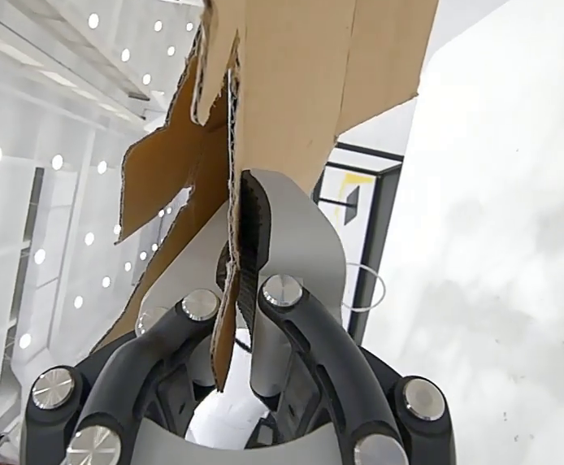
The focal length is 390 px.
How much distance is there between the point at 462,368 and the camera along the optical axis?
0.45 m

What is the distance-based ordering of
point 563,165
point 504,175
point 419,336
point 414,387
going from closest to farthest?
point 414,387 → point 563,165 → point 504,175 → point 419,336

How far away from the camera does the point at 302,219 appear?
0.10m

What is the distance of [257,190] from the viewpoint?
10.9 centimetres

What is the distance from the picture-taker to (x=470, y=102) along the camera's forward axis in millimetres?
506

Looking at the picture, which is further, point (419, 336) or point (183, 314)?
point (419, 336)

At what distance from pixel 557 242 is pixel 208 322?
1.161 feet

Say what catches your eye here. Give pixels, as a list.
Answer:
- carton (312, 84)

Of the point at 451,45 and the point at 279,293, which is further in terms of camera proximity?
the point at 451,45

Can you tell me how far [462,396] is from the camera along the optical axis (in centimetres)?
43.4

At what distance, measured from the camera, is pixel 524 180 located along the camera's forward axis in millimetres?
390

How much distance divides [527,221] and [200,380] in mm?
381

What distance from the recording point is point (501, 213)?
41.9cm

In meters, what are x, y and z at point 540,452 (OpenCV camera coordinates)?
(0.200, 0.171, 0.323)

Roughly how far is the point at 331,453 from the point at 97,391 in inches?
1.62

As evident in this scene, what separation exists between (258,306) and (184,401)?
0.03 metres

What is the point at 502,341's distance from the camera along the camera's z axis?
390mm

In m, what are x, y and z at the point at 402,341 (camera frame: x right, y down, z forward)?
(0.165, 0.156, 0.588)
